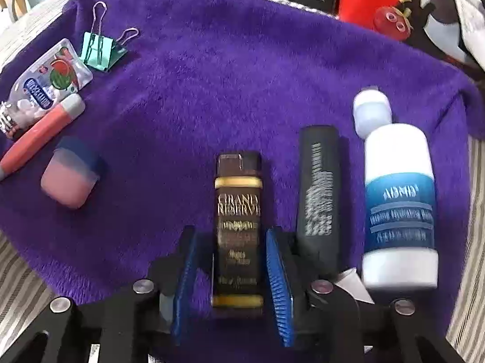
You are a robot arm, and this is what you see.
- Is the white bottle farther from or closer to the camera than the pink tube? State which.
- closer
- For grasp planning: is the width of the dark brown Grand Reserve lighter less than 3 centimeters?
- yep
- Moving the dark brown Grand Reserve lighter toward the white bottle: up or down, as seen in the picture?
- down
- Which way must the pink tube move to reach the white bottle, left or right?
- right
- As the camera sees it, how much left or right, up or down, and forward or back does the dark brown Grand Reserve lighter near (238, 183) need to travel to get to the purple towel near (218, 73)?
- 1 centimeter left, 7 centimeters up and 5 centimeters forward
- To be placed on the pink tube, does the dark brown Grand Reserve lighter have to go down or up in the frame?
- up
